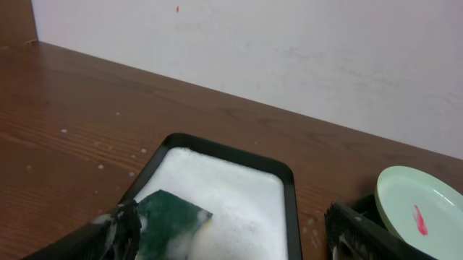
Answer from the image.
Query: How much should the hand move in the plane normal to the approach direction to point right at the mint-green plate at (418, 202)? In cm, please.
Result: 30.0 centimetres to the right and 19.9 centimetres down
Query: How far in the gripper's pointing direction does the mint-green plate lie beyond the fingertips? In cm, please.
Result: 21.7 centimetres
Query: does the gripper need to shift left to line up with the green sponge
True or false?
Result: true
